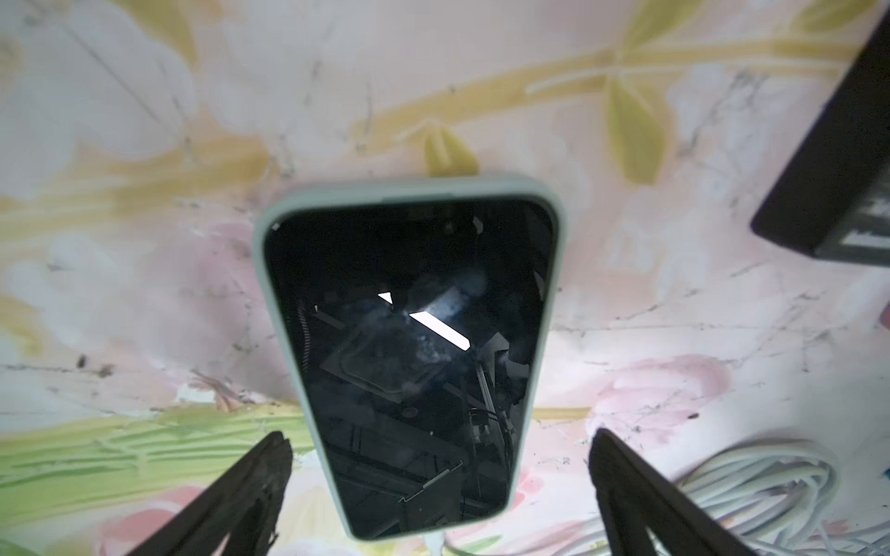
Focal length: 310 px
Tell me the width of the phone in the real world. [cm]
7.9 cm.

